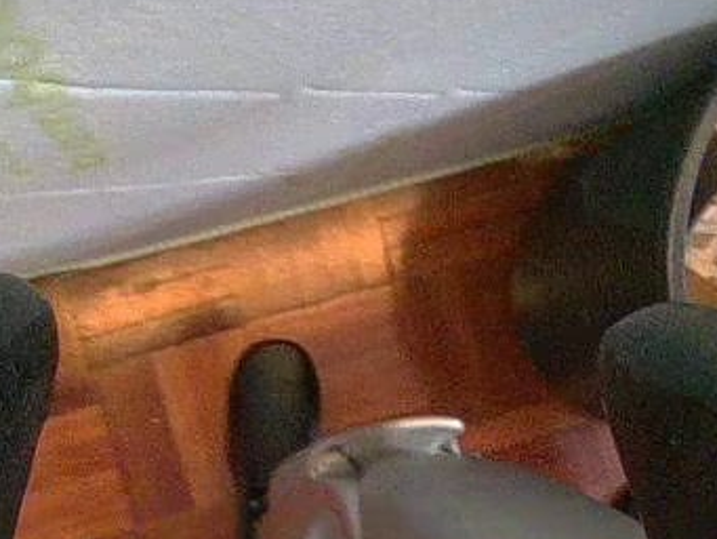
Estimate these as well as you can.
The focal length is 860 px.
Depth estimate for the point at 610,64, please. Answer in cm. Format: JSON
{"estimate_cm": 41.0}
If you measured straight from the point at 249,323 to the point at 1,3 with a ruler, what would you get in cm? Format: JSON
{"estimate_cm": 50.3}
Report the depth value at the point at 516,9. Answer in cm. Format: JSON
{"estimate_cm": 26.9}
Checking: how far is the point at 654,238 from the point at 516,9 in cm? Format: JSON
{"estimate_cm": 19.1}
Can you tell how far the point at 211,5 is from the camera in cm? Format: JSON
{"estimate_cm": 18.8}
